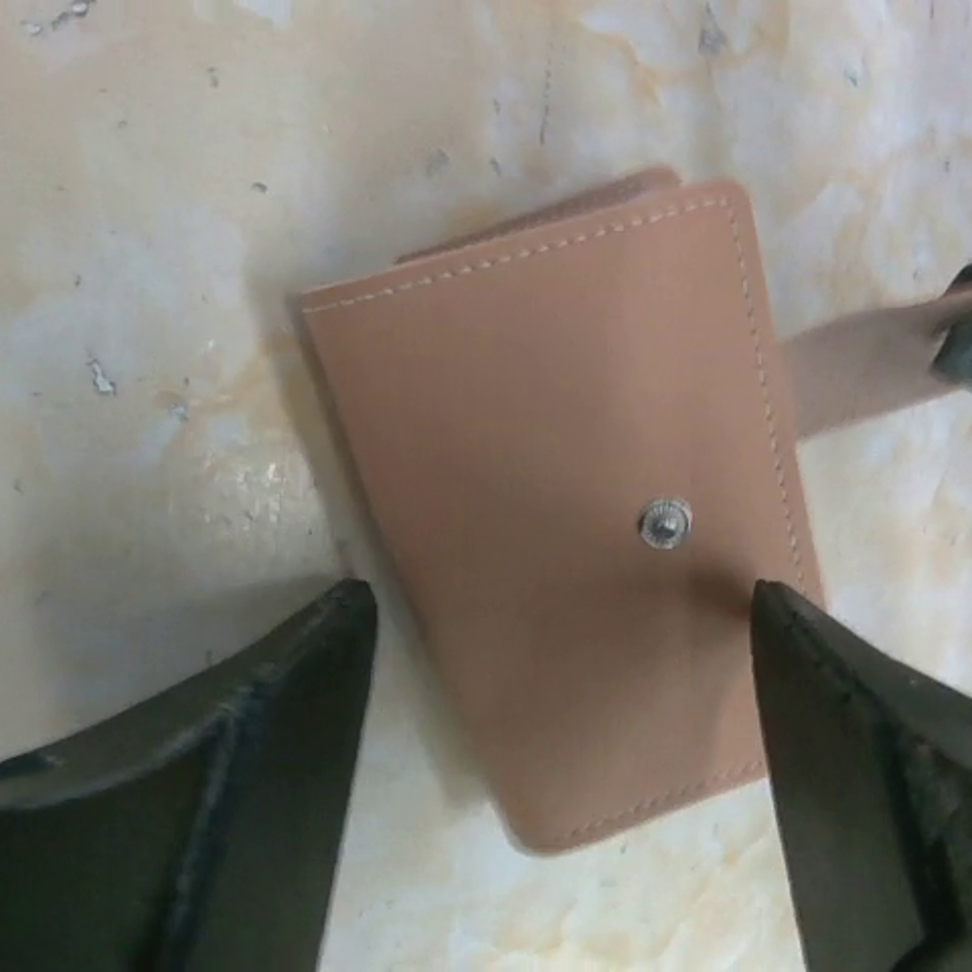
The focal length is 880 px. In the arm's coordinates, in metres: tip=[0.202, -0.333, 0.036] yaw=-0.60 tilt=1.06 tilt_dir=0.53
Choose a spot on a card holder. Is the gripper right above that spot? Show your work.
Card holder: at (553, 365)
Where the gripper would land: (559, 600)
Error right in the picture ≈ -0.008 m
Error up in the picture ≈ 0.038 m
Picture right, in the arm's axes = (cos(yaw), sin(yaw)) = (cos(-0.60), sin(-0.60)) = (0.825, -0.565)
Picture up, in the arm's axes = (-sin(yaw), cos(yaw)) = (0.565, 0.825)
Move = error right × picture right + error up × picture up = -0.008 × (0.825, -0.565) + 0.038 × (0.565, 0.825) = (0.015, 0.036) m
Goal = tip + move = (0.202, -0.333) + (0.015, 0.036) = (0.217, -0.297) m
Length of the move = √(0.015² + 0.036²) = 0.039 m
Lined up (within 0.02 m)? 0.039 ≥ 0.02, so no
